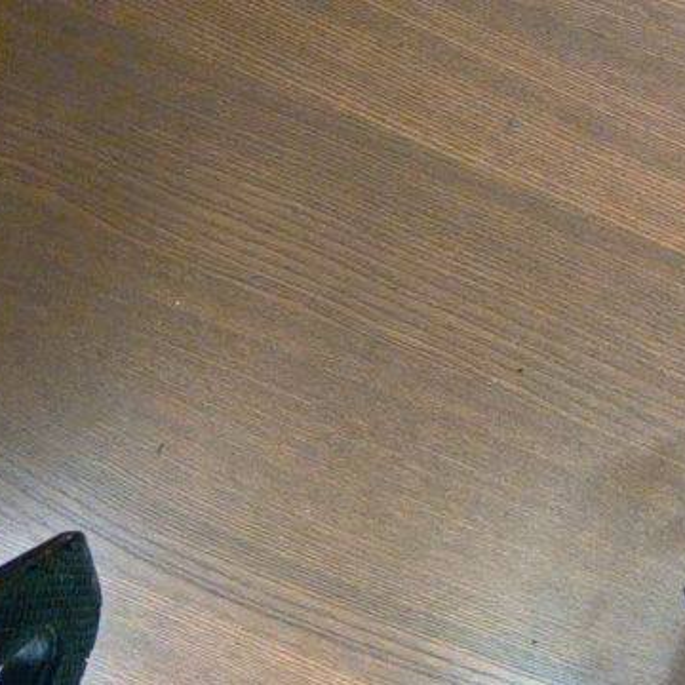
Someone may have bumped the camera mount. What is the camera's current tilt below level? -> around 83 degrees
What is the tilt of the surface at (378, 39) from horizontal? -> around 0 degrees
